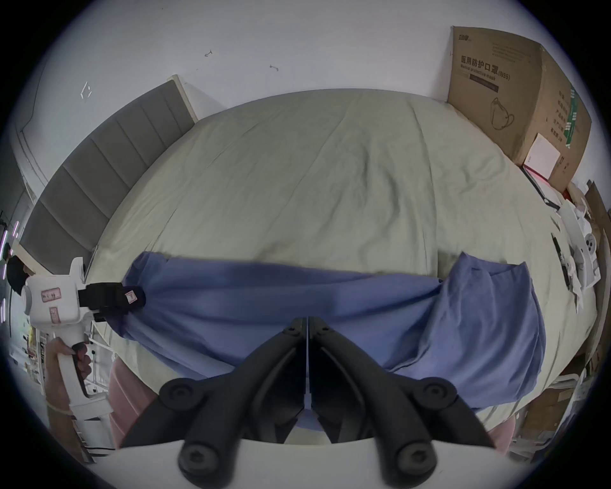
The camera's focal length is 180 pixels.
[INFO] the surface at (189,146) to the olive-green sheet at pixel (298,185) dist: 23 inches
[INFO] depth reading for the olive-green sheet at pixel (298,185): 11 inches
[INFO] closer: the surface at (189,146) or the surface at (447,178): the surface at (447,178)
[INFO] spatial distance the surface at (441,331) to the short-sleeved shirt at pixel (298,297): 6 inches
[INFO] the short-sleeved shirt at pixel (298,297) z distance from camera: 7 inches
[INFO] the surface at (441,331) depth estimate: 5 inches
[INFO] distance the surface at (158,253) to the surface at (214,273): 6 inches
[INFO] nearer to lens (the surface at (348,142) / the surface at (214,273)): the surface at (214,273)
